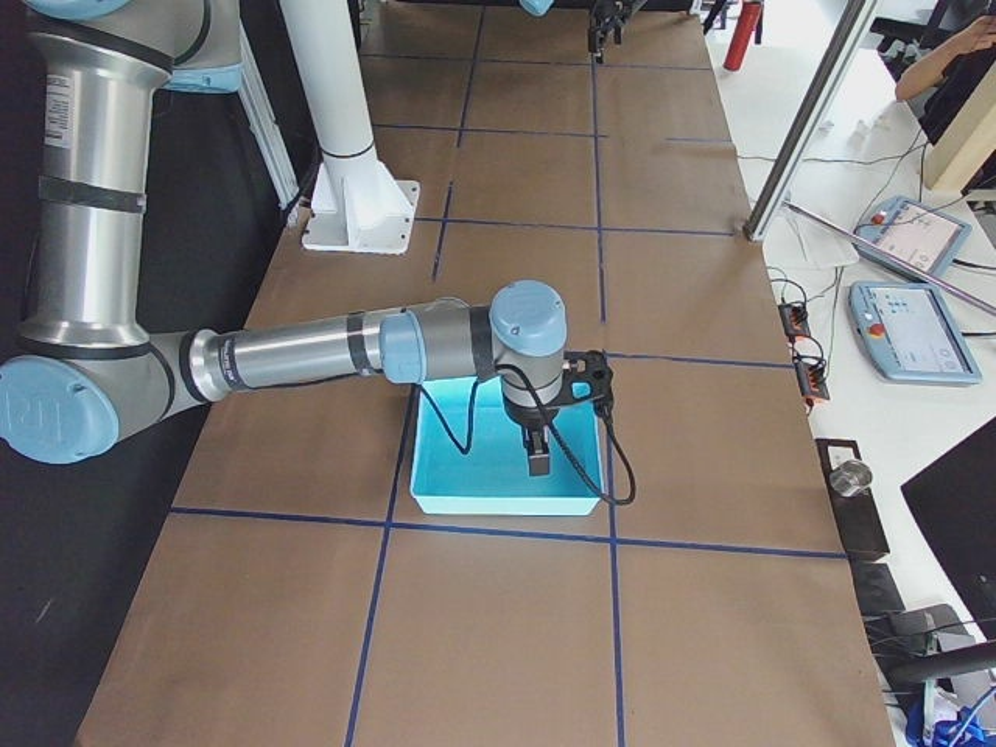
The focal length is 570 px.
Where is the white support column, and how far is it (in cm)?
(357, 204), 137.1 cm
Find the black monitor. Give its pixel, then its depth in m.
(953, 498), 0.906 m
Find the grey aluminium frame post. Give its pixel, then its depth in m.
(850, 25), 1.029 m
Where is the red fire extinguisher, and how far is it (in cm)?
(747, 24), 195.5 cm
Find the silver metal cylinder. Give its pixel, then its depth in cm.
(853, 476), 109.0 cm
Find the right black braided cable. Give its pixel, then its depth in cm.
(464, 447), 110.4 cm
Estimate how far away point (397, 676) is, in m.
0.889
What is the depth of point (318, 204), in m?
1.468
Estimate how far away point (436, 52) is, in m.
1.965
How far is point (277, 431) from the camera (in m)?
1.130
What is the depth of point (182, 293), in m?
1.192
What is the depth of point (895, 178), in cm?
174.7
